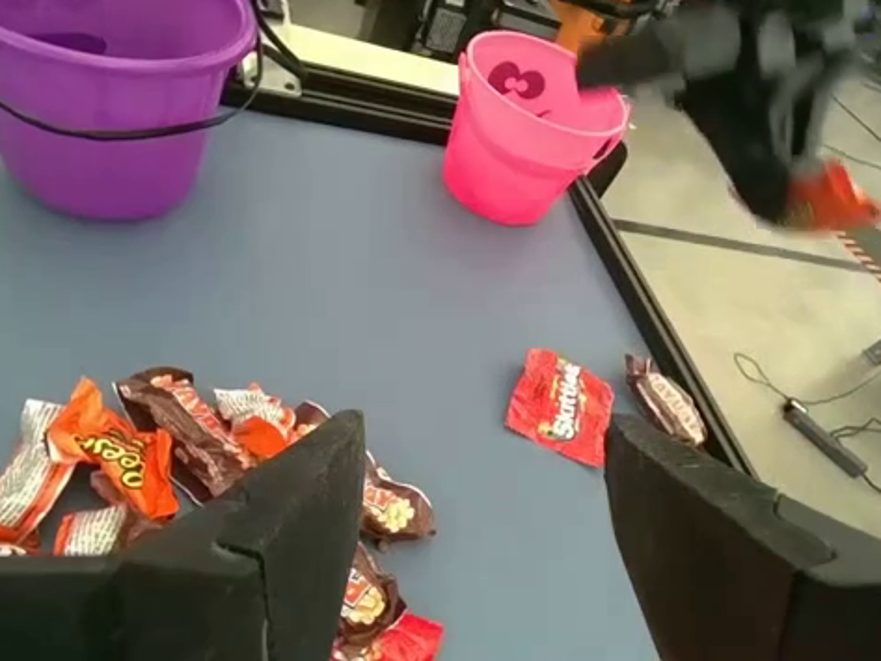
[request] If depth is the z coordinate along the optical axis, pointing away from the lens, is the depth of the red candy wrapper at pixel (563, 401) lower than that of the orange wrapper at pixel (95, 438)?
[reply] no
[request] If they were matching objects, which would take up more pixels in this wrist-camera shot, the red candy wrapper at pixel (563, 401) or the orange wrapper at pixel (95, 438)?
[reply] the orange wrapper
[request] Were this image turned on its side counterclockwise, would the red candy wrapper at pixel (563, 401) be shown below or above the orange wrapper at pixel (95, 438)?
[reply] above
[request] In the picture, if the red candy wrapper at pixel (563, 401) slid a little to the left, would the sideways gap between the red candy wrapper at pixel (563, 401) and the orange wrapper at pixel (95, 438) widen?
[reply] no
